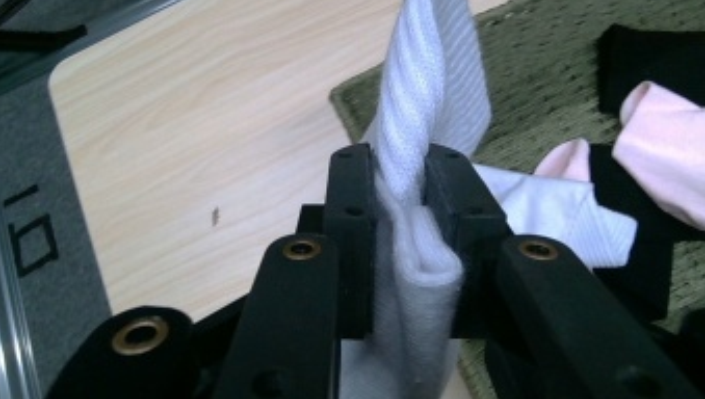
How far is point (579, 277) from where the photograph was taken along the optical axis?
6.9 centimetres

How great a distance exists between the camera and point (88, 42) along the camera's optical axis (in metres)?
1.234

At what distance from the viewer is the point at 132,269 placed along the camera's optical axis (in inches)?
15.34

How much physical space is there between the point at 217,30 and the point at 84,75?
0.140m

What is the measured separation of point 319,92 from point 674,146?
0.924 feet

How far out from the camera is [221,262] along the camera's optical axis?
0.378m

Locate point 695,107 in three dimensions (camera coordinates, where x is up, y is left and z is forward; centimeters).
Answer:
(6.8, -25.2, 32.0)

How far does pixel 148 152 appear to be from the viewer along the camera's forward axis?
0.411 meters

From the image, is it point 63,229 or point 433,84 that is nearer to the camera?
point 433,84

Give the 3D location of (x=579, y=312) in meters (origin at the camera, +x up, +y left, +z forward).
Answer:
(-0.015, -0.031, 0.061)

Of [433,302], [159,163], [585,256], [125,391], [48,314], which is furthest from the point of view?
[48,314]

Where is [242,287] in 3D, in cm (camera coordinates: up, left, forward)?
(-7.1, 8.9, 37.1)

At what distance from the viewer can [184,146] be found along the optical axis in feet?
1.334

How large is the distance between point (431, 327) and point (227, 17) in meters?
0.417

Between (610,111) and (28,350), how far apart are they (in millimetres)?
1266

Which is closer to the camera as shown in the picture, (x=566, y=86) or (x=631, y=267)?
(x=631, y=267)

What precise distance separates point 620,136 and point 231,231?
1.034 feet

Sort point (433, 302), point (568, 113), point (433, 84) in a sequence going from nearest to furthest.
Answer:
1. point (433, 302)
2. point (433, 84)
3. point (568, 113)

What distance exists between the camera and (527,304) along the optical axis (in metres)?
0.066

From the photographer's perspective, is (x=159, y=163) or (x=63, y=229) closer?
(x=159, y=163)

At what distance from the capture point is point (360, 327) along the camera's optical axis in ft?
0.278

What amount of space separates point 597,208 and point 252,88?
0.976ft

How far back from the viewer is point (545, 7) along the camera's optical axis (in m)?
0.277
